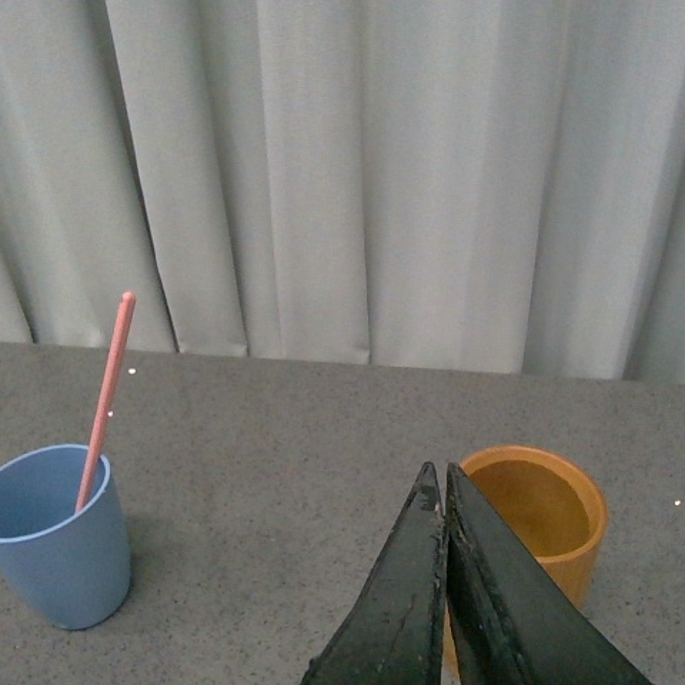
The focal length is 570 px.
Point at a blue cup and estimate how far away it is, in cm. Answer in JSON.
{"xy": [66, 560], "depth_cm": 33.2}
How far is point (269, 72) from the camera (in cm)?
47.4
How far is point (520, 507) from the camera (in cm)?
35.5
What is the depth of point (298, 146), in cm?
50.8
